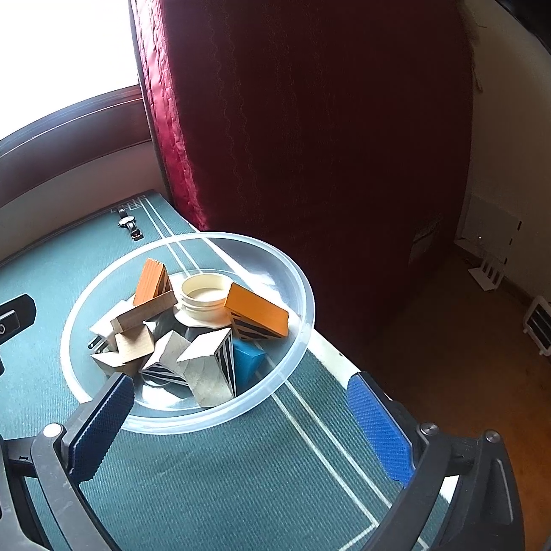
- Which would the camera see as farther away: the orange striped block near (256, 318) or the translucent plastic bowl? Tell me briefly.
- Looks like the translucent plastic bowl.
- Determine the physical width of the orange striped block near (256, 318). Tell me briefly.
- 37 mm or so.
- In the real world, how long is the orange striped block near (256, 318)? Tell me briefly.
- Approximately 57 mm.
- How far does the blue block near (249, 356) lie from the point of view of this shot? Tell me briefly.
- 189 mm from the camera.
